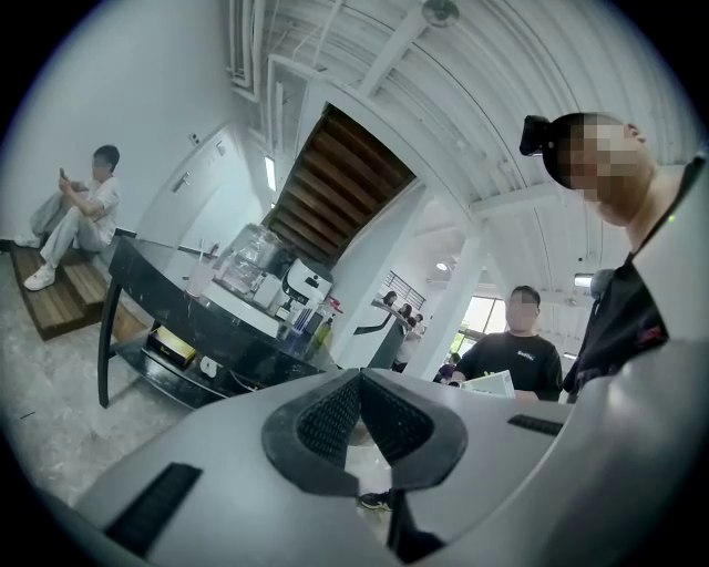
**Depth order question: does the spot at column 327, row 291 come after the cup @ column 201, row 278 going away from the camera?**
yes

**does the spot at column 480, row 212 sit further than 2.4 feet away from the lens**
yes

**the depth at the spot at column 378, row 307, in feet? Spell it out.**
five feet

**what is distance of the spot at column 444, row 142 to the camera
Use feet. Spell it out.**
four feet

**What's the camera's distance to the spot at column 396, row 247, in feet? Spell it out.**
five feet

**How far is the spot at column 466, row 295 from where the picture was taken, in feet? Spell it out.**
five feet

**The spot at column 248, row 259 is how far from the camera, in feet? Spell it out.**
five feet

